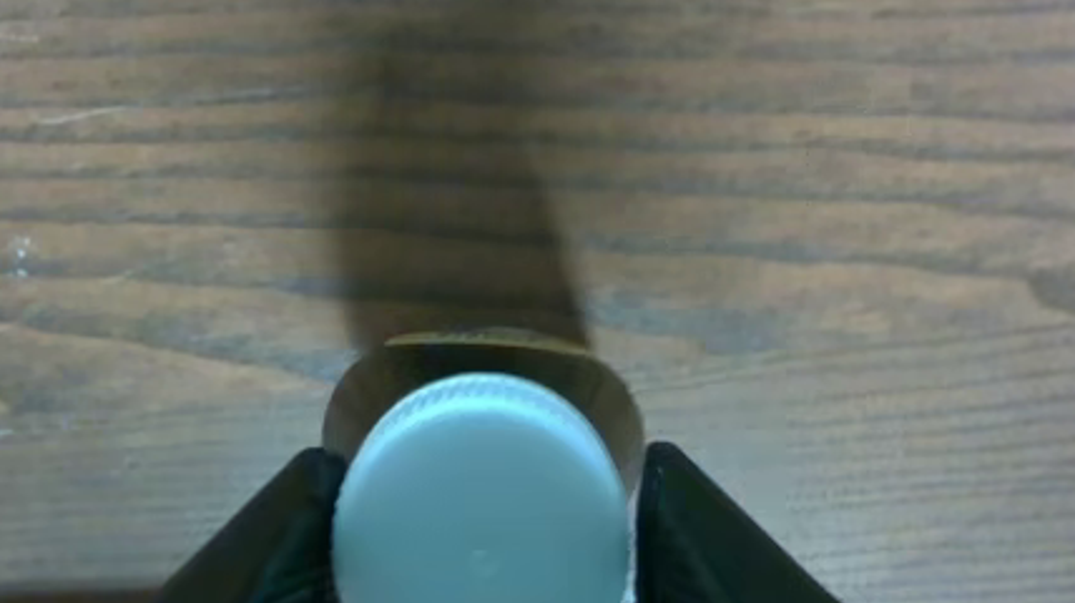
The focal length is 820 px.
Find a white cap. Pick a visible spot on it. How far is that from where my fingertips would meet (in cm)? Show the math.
Where the fingertips would meet: pixel (463, 488), depth ≈ 9.5 cm
White cap: pixel (478, 528), depth ≈ 7.8 cm
Ahead = object depth − fingertip depth = 7.8 − 9.5 = -1.7 cm
Right of the fingertips ≈ 0.2 cm
Down from the fingertips ≈ -0.2 cm
Distance = √(ahead² + right² + down²) = √((-1.7)² + 0.2² + (-0.2)²) = 1.7 cm
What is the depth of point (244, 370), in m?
0.19
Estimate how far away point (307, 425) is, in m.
0.19
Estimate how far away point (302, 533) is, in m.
0.07
